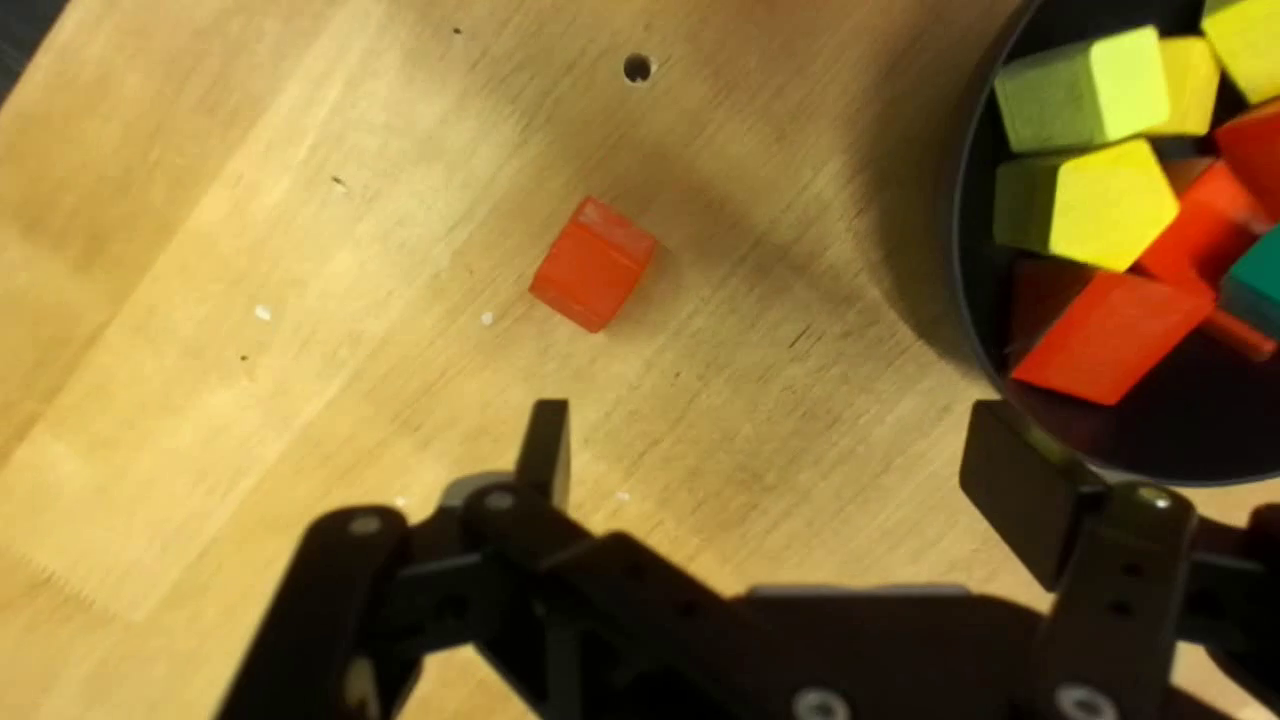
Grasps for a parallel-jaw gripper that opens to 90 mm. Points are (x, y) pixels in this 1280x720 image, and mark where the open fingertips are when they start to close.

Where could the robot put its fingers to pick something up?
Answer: [[530, 221], [653, 300]]

